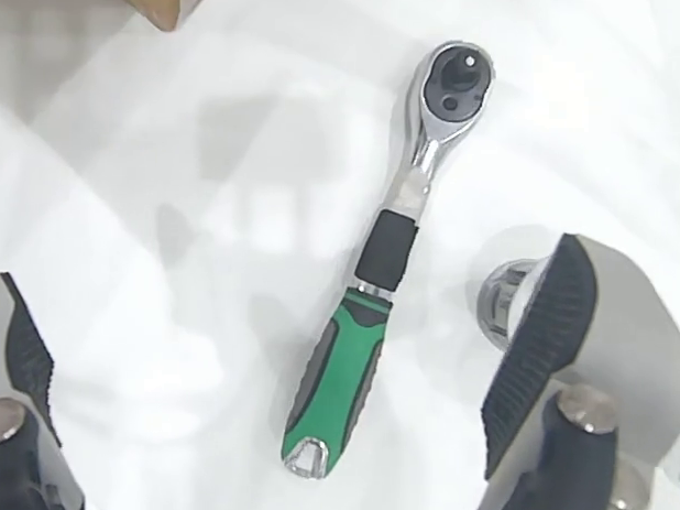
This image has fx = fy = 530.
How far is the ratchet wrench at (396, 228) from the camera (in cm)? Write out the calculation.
Real size ≈ 20.2 cm
Edges: (305, 476), (466, 43)
Size in the image = sqrt((466 - 305)^2 + (476 - 43)^2) = 462 px
Distance from the camera = focal length * real size / size in the image = 530 * 20.2 / 462 = 23.2 cm
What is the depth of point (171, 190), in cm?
25.5
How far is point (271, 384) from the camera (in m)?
0.26
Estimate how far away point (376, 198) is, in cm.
25.4
